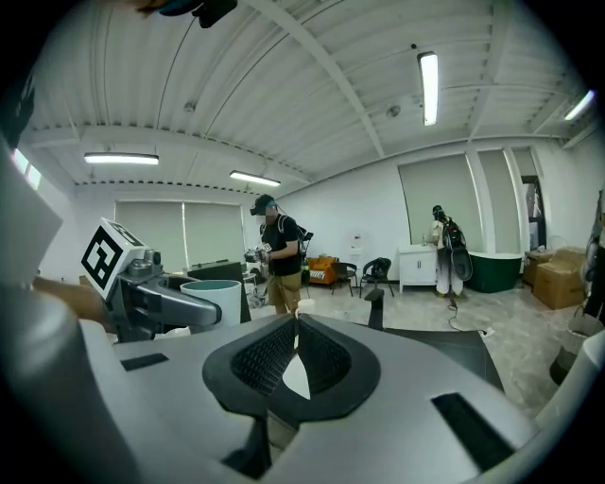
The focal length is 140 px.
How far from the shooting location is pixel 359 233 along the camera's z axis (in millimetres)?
2818

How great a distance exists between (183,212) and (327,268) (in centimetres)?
360.0

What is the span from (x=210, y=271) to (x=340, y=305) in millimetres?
2008

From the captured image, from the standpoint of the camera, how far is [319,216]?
11.479 feet

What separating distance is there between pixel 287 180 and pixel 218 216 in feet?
6.826

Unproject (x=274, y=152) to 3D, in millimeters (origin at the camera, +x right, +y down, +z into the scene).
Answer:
(-478, -1582, 2267)

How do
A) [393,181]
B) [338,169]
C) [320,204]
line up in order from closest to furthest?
[393,181]
[338,169]
[320,204]

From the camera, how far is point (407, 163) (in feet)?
7.294

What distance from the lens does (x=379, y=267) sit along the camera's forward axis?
2.231 m

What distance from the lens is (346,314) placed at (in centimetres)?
187.2

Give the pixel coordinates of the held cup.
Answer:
(214,298)

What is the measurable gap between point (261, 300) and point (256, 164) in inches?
95.86

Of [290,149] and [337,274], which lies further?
[337,274]

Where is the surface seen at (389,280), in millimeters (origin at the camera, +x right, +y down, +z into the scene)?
(1820, 789, 2626)

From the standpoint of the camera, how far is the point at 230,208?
147.74 inches

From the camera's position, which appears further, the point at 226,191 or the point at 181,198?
the point at 226,191

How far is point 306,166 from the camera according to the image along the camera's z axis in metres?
2.936

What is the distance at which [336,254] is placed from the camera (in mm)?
3320
